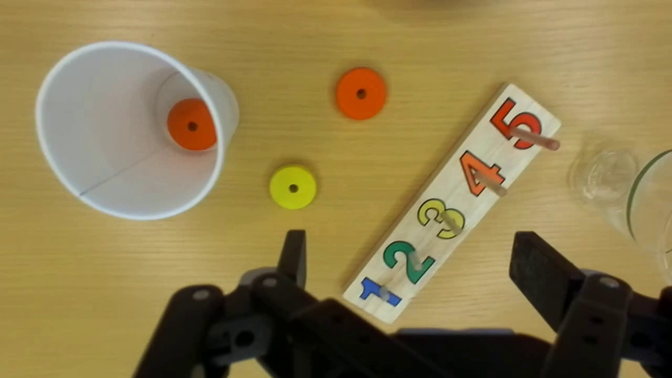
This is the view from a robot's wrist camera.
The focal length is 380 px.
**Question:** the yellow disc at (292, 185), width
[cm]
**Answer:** 3.7 centimetres.

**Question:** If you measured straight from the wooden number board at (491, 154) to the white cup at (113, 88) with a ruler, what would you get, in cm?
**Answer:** 26.1 centimetres.

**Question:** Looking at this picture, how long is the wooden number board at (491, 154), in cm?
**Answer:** 21.7 centimetres.

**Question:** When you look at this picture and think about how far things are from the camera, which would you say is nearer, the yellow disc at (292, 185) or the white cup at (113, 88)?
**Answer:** The white cup.

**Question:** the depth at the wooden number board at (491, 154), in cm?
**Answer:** 29.7 centimetres.

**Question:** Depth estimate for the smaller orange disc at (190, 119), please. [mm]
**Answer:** 276 millimetres.

